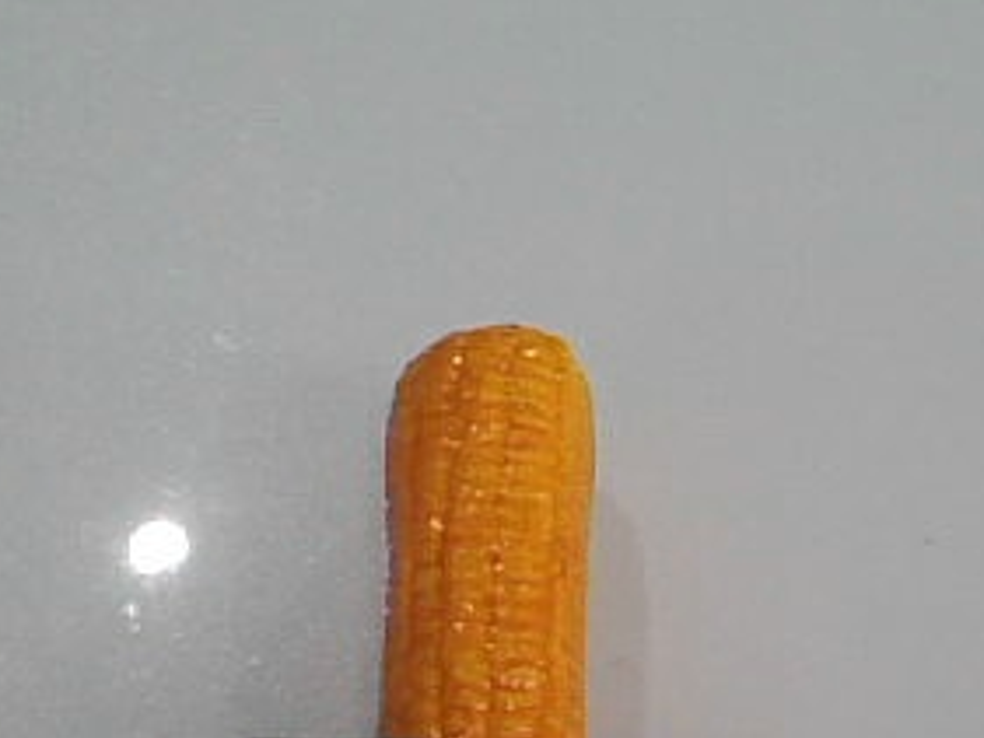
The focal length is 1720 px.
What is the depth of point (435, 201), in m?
0.442
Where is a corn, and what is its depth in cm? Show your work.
Position in the image: (492, 435)
Opposite edges: (387, 652), (583, 655)
Apparent size = sqrt((583 - 387)^2 + (655 - 652)^2) = 196 px
Physical size: about 3.8 cm
Distance from the camera = focal length * physical size / apparent size = 1720 * 3.8 / 196 = 33.3 cm
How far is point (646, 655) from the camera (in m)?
0.371
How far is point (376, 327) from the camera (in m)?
0.417
